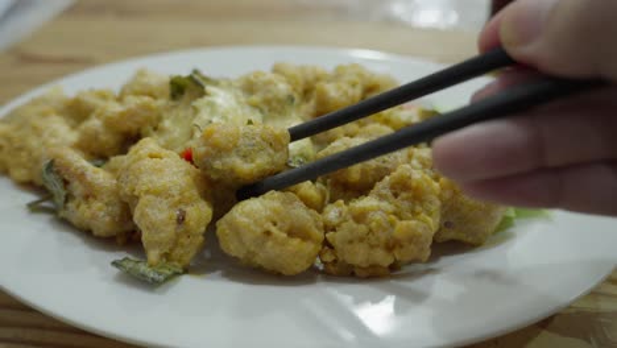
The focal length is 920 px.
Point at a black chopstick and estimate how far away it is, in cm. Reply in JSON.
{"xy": [429, 131], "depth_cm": 30.5}
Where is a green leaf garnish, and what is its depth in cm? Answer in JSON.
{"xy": [148, 270], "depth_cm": 35.4}
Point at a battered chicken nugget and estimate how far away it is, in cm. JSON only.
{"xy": [165, 202], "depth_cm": 36.9}
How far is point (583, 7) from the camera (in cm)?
27.6
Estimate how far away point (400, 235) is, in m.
0.36
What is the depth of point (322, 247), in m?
0.37
